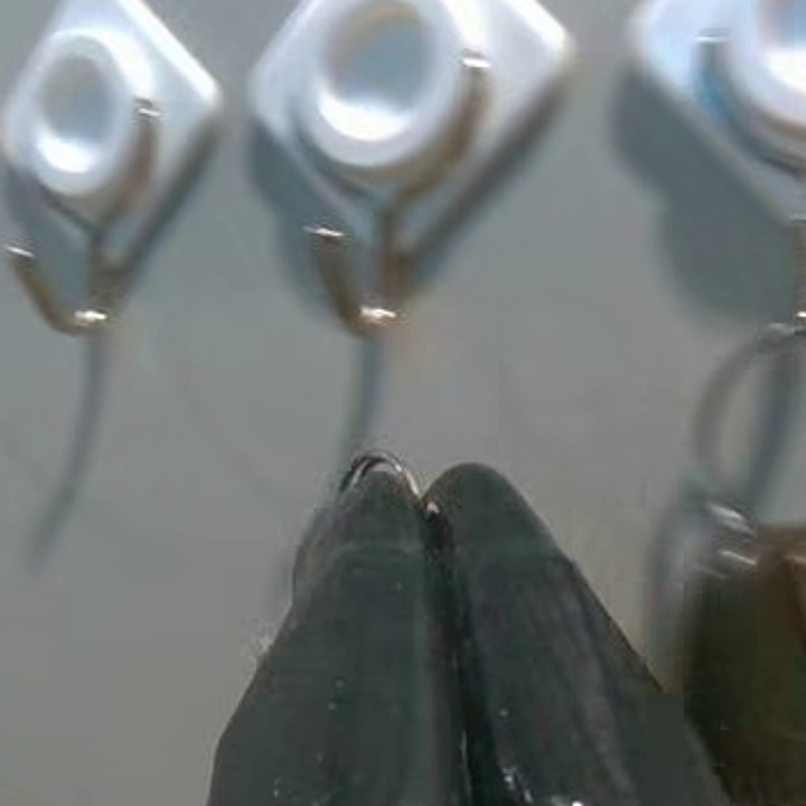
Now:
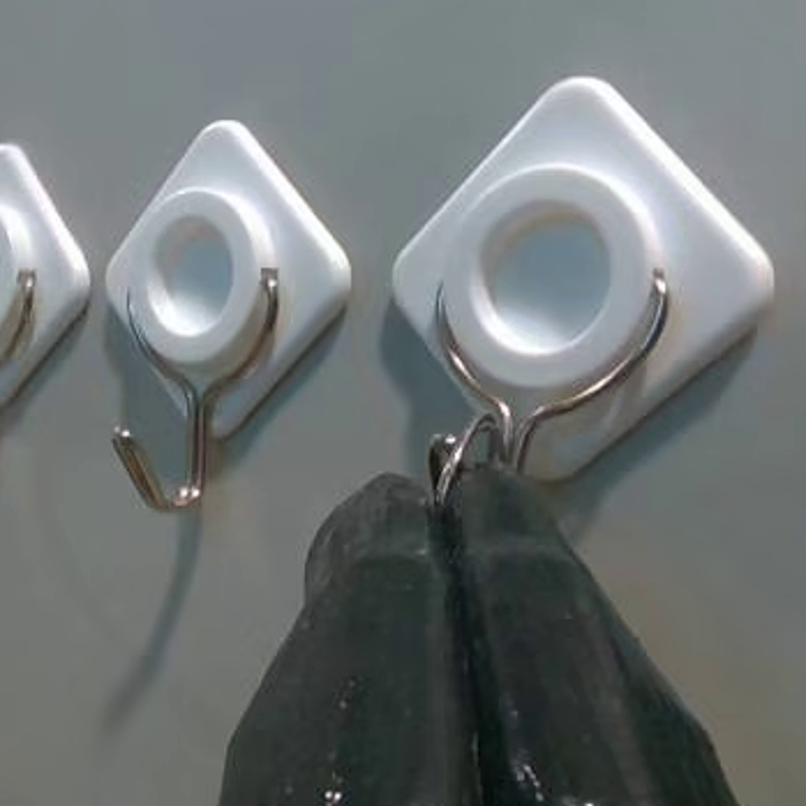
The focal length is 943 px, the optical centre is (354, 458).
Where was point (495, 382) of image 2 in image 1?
[343, 170]
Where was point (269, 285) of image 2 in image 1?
[144, 114]
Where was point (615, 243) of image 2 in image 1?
[436, 34]
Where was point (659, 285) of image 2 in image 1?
[476, 67]
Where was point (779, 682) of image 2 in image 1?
[592, 401]
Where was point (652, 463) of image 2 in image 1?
[481, 229]
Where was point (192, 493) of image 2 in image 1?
[94, 316]
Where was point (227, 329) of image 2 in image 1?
[112, 160]
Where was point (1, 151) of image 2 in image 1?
out of view
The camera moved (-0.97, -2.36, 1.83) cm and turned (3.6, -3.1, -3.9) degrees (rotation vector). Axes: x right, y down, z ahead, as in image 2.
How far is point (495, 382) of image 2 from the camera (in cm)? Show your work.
Same point in image 1: (343, 170)
Lens distortion: small
With the camera's turn undone = (343, 170) rotated by (-3.6, 3.1, 3.9) degrees = (411, 235)
Shift in y = 235 - 382 = -147 px
Pixels from centre = 235 - 458 = -223 px
Depth = (focal length × move down - pixels from centre × move ahead) / shift = (943 × (-2.36) - (-223) × 1.83) / (-147) = (-2225.48 - (-408.09)) / (-147) = -1817.39 / (-147) = 12.4 cm
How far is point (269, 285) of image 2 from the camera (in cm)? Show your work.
Same point in image 1: (144, 114)
Lens distortion: small
With the camera's turn undone = (144, 114) rotated by (-3.6, 3.1, 3.9) degrees = (222, 171)
Shift in y = 171 - 285 = -114 px
Pixels from centre = 171 - 458 = -287 px
Depth = (focal length × move down - pixels from centre × move ahead) / shift = (943 × (-2.36) - (-287) × 1.83) / (-114) = (-2225.48 - (-525.21)) / (-114) = -1700.27 / (-114) = 14.9 cm
